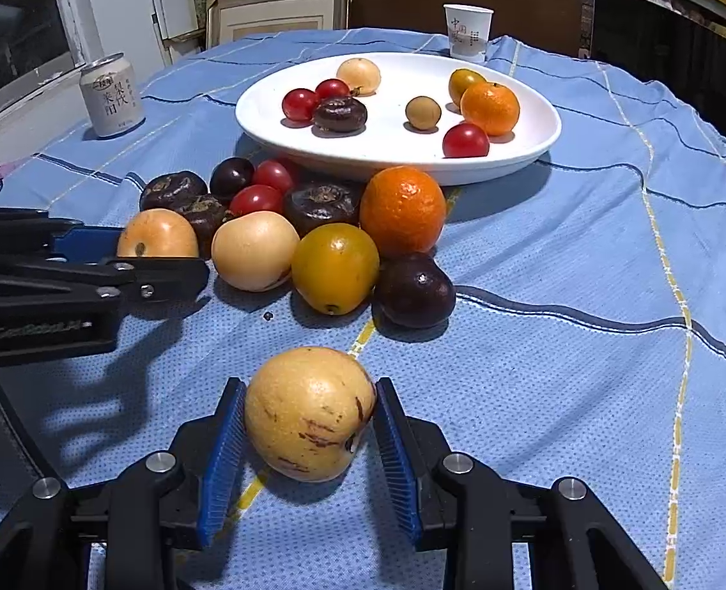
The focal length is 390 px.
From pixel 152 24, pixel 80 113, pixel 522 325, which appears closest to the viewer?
pixel 522 325

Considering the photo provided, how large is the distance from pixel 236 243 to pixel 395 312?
0.244 ft

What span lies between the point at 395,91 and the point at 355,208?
8.58 inches

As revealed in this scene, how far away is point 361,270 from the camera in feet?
0.51

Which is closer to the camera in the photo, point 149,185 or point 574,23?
point 149,185

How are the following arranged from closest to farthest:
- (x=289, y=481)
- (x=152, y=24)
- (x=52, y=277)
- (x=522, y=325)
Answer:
(x=52, y=277) < (x=289, y=481) < (x=522, y=325) < (x=152, y=24)

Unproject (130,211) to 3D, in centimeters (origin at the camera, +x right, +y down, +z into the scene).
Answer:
(-15.9, -5.8, 23.2)

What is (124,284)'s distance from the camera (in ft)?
0.37

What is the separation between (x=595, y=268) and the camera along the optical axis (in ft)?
0.63

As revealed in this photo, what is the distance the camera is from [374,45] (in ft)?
1.78

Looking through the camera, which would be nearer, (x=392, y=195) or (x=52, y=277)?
(x=52, y=277)

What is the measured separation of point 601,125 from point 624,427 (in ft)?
1.14

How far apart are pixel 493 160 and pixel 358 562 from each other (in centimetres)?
19.6

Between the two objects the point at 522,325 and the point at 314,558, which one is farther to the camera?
the point at 522,325

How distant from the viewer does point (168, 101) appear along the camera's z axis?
16.08 inches

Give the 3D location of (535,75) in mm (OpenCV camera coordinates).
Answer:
(252, -301, 452)

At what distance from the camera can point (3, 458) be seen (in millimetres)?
108

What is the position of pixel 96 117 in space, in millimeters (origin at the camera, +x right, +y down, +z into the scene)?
(-289, -199, 330)

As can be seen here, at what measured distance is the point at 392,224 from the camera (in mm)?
173

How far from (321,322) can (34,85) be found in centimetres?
148.2

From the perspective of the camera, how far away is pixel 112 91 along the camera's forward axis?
0.31m

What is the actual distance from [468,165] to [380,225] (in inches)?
2.58

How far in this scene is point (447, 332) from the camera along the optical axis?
167 millimetres
